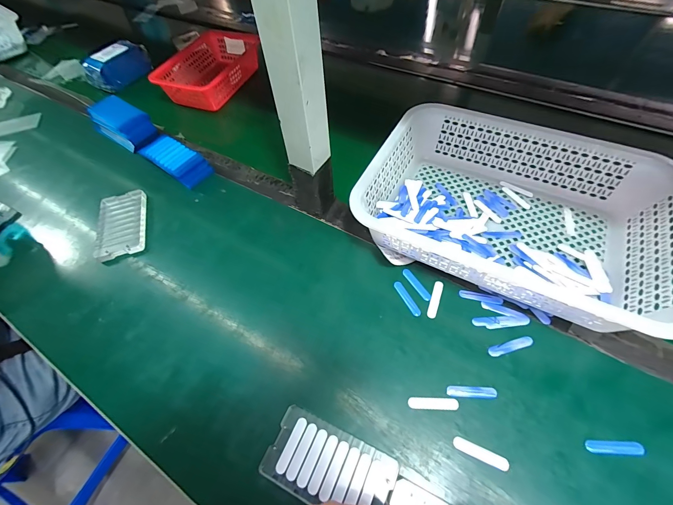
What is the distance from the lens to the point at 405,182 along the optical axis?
493 millimetres

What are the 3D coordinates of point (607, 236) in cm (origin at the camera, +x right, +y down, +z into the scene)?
(37.1, -2.2, 42.2)

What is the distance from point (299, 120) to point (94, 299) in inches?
14.45

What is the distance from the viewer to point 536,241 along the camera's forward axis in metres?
0.425

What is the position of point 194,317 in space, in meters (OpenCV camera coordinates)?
(-0.183, 0.083, 0.397)

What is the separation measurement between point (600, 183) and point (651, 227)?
0.290 ft

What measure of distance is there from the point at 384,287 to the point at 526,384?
0.607 ft

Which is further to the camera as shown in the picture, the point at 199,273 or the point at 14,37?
the point at 14,37

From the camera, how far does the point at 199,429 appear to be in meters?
0.335

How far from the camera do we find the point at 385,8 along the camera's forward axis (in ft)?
3.826

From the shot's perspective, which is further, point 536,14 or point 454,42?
point 536,14

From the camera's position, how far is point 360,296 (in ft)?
1.303

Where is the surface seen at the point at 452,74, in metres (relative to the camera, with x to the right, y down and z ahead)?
(0.246, -0.378, 0.657)

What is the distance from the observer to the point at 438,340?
0.364m

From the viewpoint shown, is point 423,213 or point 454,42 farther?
point 454,42

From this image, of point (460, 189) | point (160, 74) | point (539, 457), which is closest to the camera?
point (539, 457)

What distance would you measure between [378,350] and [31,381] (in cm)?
67.8

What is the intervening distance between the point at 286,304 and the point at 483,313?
24.6 centimetres

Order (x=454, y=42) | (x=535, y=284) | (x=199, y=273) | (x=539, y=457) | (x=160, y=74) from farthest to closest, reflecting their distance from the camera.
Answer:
1. (x=454, y=42)
2. (x=160, y=74)
3. (x=199, y=273)
4. (x=535, y=284)
5. (x=539, y=457)

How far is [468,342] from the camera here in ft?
1.177

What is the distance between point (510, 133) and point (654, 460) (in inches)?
16.04

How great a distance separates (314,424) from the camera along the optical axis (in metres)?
0.317

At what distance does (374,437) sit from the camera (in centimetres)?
31.5
